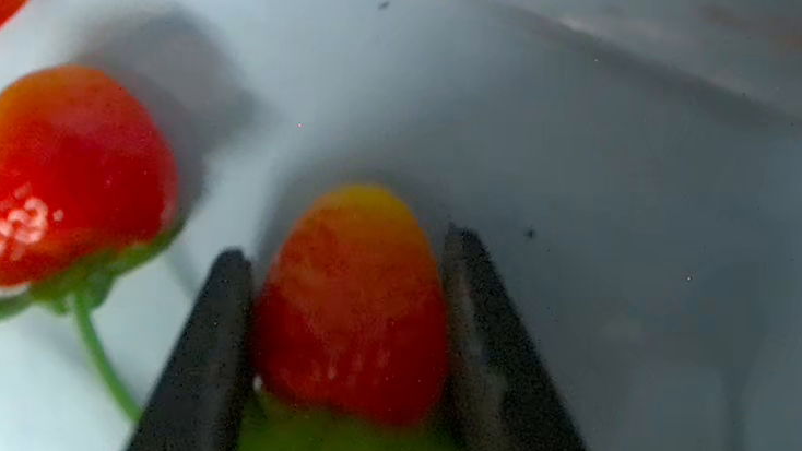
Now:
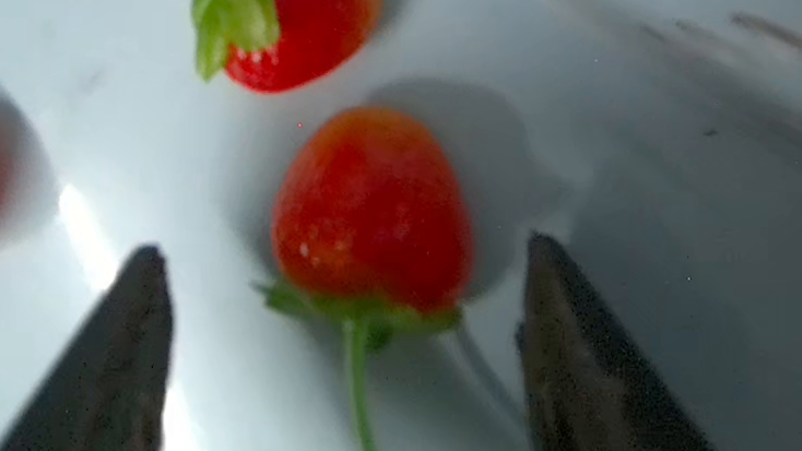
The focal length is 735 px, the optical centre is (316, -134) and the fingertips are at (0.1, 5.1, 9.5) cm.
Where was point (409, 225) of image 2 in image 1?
[113, 173]
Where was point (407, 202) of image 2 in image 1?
[106, 153]
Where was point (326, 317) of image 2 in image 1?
[43, 302]
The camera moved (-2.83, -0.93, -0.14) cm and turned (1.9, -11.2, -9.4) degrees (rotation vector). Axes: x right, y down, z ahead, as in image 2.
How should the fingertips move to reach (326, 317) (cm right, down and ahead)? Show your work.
In image 1: (43, 302)
Lens distortion: small
Corrected for the turn = (43, 302) rotated by (-1.9, 11.2, 9.4) degrees = (128, 271)
Parallax in x = 128 − 326 = -198 px
Pixels from centre = 128 − 316 = -188 px
Depth = (focal length × move right − pixels from centre × move ahead) / parallax = (735 × (-2.83) − (-188) × (-0.14)) / (-198) = (-2080.05 − 26.32) / (-198) = -2106.37 / (-198) = 10.6 cm
Right of the camera ≈ 0.1 cm
Down from the camera ≈ 6.0 cm
Offset = (right, down, depth) − fingertips = (0.1, 6.0, 10.6) − (0.1, 5.1, 9.5) = (0.0, 0.9, 1.1) cm
Between the fingers? maybe
